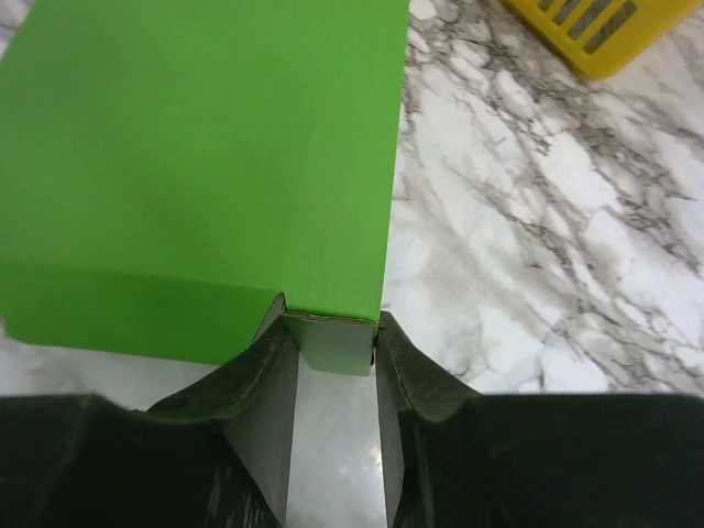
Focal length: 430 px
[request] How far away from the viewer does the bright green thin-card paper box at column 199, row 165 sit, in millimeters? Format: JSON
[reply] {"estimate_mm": 127}
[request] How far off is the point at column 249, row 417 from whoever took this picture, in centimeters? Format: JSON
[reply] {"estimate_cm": 7.1}
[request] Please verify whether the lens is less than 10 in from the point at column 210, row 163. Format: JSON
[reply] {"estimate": true}
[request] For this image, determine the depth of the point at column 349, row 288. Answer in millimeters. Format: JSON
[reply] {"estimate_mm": 118}
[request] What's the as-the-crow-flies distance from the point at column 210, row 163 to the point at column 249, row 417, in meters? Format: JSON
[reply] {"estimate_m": 0.083}
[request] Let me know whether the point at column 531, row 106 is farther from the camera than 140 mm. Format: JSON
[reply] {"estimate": true}
